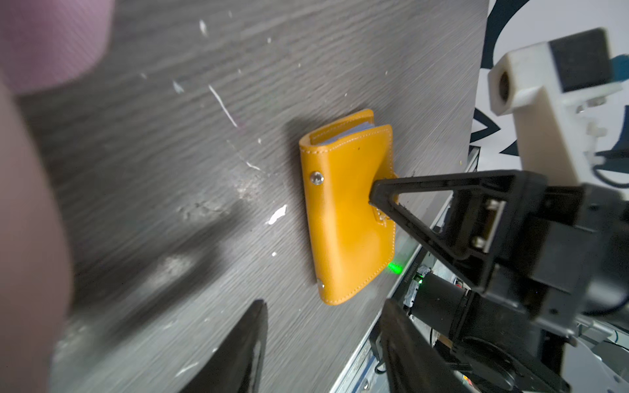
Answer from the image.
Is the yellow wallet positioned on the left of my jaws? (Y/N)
N

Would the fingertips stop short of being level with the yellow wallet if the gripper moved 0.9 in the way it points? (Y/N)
Y

